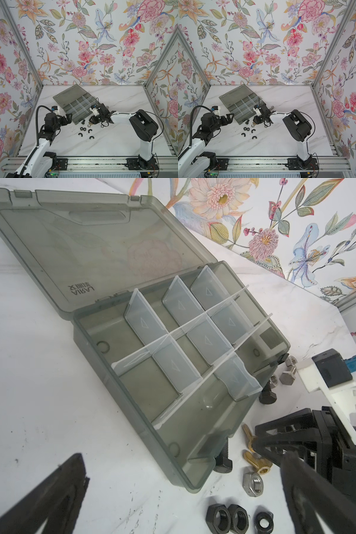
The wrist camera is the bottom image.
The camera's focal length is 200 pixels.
### I want to know the distance between the gripper fingertips and the organizer box at (117, 385). Tell me briefly.
My estimate: 11.5 centimeters.

### I want to know the distance between the gripper fingertips and the silver nut at (253, 482). Tell me briefly.
My estimate: 21.3 centimeters.

